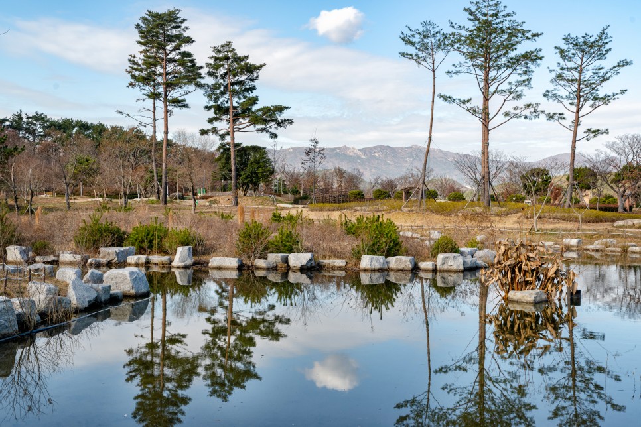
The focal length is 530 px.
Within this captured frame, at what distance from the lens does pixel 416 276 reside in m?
11.4

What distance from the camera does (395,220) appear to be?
24766 millimetres

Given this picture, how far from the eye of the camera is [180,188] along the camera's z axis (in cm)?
5172

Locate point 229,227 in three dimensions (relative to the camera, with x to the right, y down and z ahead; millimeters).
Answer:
(-2560, 385, 14984)

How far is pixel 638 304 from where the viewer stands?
8.74 metres

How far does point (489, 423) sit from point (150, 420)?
2.65 m

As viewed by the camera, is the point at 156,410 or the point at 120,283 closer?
the point at 156,410

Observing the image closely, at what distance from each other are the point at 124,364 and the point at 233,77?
3162cm

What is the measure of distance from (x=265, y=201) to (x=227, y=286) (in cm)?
2766

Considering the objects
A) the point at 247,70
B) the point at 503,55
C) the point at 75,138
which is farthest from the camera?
the point at 75,138

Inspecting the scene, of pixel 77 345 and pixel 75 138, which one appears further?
pixel 75 138

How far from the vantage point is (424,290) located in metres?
9.75

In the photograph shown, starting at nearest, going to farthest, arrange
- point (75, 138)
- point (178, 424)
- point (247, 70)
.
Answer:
point (178, 424), point (247, 70), point (75, 138)

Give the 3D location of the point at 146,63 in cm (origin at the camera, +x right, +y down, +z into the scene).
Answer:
(-1119, -965, 3419)

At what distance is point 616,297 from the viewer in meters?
9.34

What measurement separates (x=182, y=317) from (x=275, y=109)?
90.7 ft

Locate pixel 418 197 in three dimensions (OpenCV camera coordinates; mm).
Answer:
(5675, -943, 30734)

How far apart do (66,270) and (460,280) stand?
7423 millimetres

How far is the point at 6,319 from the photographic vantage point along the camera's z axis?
20.6ft

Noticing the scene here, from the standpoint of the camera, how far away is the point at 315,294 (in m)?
9.45

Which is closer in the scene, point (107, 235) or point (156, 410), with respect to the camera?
point (156, 410)

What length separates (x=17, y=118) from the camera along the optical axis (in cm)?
5788

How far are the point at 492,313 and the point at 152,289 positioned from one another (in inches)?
234
